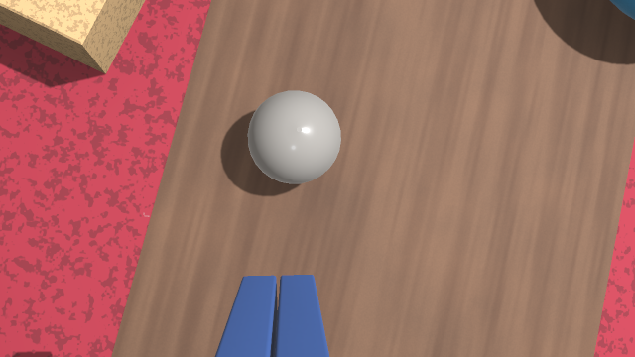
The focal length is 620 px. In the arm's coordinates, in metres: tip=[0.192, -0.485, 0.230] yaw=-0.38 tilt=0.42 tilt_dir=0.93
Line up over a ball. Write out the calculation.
Ball: pixel (294, 137)
Going straight down, the gripper lands at: (254, 266)
Gap right in the image ~ 0.016 m
Gap up in the image ~ 0.052 m
Image right, in the arm's axes = (cos(yaw), sin(yaw)) = (cos(-0.38), sin(-0.38)) = (0.929, -0.371)
Image up, in the arm's axes = (-sin(yaw), cos(yaw)) = (0.371, 0.929)
Move = gap right * image right + gap up * image up = 0.016 * (0.929, -0.371) + 0.052 * (0.371, 0.929) = (0.034, 0.042) m
Target = tip + move = (0.192, -0.485) + (0.034, 0.042) = (0.226, -0.443) m
Length of the move = sqrt(0.034**2 + 0.042**2) = 0.054 m
Lined up to begin with (within 0.02 m)? 0.054 >= 0.02, so no
